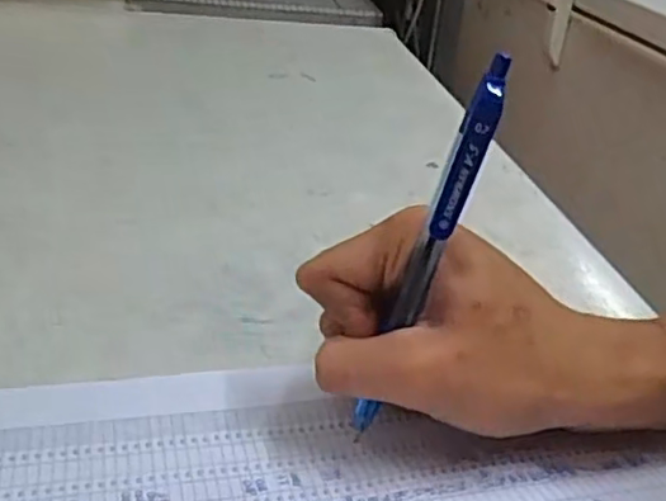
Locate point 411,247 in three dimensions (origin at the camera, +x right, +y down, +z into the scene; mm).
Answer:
(27, -1, 261)

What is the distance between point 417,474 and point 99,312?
0.164 m

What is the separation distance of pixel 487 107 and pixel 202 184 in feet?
0.873

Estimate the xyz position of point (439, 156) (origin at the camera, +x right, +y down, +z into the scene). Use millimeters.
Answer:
(78, -69, 555)

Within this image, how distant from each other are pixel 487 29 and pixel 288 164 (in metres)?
1.373

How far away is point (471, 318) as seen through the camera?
0.830 feet

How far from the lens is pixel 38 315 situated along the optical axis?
339 millimetres

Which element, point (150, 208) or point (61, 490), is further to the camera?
point (150, 208)

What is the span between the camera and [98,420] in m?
0.280

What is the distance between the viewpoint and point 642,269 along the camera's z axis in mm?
1240

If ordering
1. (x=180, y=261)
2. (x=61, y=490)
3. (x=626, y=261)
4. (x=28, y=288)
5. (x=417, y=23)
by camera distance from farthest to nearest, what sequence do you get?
(x=417, y=23) → (x=626, y=261) → (x=180, y=261) → (x=28, y=288) → (x=61, y=490)

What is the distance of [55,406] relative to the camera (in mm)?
282

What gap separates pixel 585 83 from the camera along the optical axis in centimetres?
188.1

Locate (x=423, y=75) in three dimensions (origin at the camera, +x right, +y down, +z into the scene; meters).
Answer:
(0.089, -0.173, 0.749)

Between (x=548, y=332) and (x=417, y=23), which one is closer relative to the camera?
(x=548, y=332)

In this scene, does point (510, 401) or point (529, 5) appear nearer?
point (510, 401)

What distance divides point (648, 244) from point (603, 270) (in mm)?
889

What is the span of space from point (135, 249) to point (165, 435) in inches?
5.64

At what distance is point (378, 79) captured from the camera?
0.723 m

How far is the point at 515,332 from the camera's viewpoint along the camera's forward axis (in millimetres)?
256

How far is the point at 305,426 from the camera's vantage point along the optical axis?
0.290 metres

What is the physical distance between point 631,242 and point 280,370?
3.531 feet

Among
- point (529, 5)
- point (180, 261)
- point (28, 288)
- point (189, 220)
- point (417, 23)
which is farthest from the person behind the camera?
point (417, 23)
